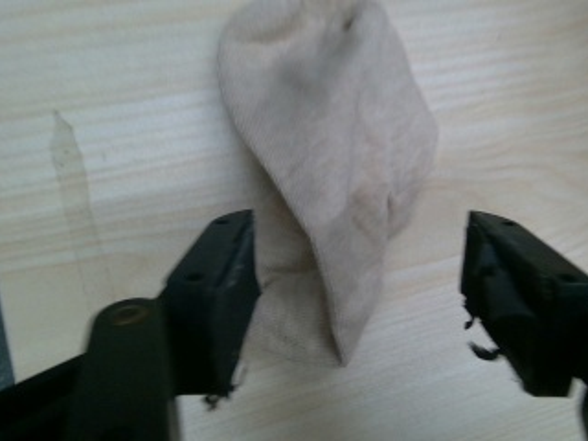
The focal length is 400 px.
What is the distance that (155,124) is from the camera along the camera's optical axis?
157 millimetres

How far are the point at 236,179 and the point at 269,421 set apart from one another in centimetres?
9.2

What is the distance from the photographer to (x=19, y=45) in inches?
6.17

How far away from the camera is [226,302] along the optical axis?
7.6 cm

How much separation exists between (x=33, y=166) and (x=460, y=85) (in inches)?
6.73

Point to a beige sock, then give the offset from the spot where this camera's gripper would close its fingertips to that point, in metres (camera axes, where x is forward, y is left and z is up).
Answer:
(333, 166), offset (0.009, 0.007, 0.024)

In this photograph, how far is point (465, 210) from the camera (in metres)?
0.161

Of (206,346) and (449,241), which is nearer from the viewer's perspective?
(206,346)

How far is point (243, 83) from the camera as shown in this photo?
15.7cm

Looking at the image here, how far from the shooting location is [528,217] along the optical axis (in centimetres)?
16.3

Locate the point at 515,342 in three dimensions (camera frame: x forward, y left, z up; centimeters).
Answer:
(7.4, -4.3, -2.4)

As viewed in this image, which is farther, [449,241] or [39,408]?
[449,241]

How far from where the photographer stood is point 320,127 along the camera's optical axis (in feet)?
0.402

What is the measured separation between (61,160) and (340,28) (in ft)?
0.385

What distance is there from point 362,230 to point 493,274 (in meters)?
0.056

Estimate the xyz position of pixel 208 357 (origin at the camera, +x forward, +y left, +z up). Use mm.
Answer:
(71, 15, -24)

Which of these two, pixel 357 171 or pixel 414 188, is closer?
pixel 357 171

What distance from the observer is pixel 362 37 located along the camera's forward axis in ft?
0.467
